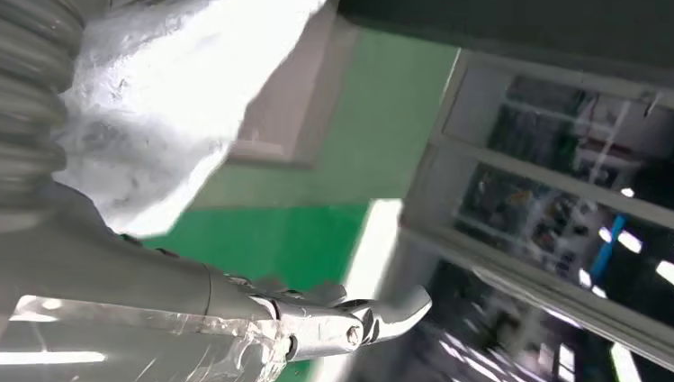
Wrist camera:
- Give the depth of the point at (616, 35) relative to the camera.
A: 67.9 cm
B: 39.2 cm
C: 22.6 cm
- C
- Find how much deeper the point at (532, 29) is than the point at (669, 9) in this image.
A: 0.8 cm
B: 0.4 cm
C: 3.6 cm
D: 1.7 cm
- C
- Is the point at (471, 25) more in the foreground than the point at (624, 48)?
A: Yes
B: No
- B
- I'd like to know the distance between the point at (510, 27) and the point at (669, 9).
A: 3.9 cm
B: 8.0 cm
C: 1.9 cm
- B
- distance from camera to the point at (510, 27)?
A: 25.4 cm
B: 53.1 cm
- A
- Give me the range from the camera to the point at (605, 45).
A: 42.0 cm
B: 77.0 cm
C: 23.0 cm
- C
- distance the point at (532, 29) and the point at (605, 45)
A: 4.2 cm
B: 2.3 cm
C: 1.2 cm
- A
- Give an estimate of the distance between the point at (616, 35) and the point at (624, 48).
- 0.8 cm
